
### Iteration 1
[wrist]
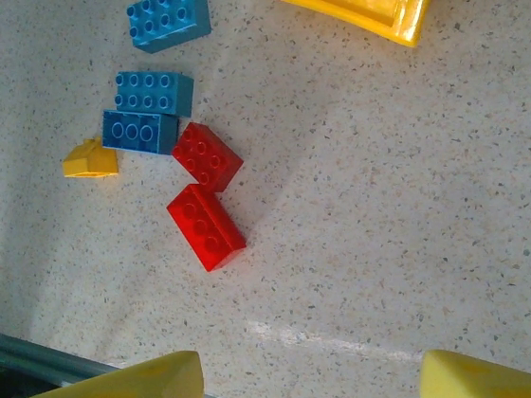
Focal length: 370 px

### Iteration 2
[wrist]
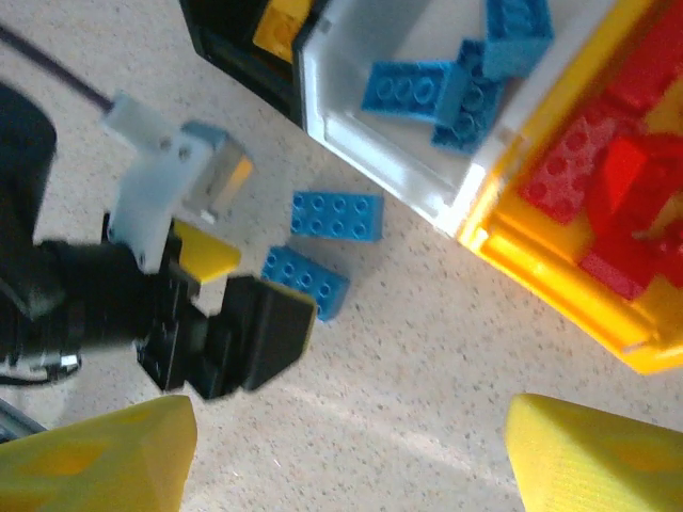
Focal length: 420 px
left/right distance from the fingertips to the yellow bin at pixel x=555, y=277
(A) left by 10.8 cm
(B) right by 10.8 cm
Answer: (B)
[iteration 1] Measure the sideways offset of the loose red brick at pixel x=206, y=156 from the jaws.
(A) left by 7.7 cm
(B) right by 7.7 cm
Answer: (A)
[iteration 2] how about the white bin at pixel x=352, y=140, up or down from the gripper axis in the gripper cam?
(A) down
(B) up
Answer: (B)
